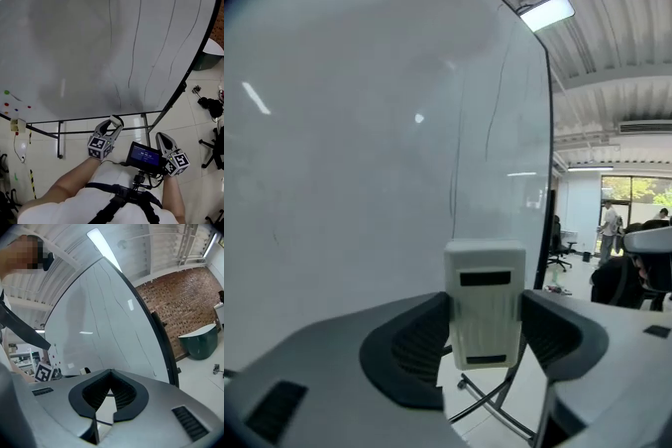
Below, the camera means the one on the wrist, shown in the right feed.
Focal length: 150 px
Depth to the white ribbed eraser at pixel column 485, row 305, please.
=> 0.3 feet
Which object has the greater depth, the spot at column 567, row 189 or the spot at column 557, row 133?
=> the spot at column 567, row 189
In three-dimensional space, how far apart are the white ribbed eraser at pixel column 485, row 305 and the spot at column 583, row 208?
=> 17.7 feet
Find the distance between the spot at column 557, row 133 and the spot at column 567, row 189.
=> 7.5 feet
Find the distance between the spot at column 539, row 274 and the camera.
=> 1.2 feet
